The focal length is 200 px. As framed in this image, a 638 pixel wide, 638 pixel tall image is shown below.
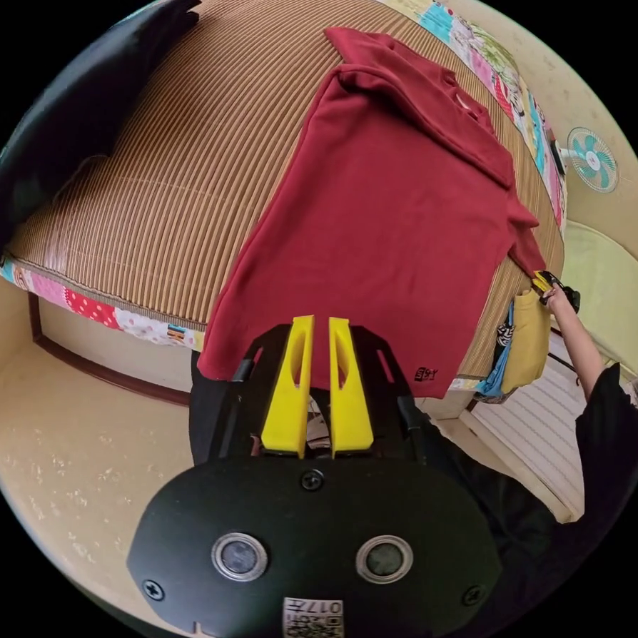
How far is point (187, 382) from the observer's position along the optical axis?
1268 millimetres

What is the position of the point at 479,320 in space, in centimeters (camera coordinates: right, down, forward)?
(37.6, 0.0, 38.1)

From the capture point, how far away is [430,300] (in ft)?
1.124

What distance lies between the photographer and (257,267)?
252 mm

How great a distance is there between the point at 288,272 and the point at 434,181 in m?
0.305

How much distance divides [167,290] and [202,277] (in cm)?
5.6

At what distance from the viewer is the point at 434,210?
11.45 inches

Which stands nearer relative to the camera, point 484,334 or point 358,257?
point 358,257

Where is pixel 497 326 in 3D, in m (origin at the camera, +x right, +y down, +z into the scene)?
(0.471, 0.016, 0.406)

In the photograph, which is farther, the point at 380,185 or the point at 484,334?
the point at 484,334

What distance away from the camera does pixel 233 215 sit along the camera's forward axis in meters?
0.229

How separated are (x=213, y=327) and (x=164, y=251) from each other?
0.410 ft

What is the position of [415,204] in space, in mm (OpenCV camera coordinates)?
(160, -191, 281)

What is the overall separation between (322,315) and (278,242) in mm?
121

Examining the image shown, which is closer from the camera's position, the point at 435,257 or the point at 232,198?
the point at 232,198

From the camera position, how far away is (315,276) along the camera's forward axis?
27.9cm

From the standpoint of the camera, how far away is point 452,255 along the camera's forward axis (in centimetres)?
32.4

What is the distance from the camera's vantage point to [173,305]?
24.0 centimetres

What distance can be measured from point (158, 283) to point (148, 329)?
3.24 inches

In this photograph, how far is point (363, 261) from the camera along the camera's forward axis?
0.291 m

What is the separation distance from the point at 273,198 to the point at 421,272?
26.5 cm
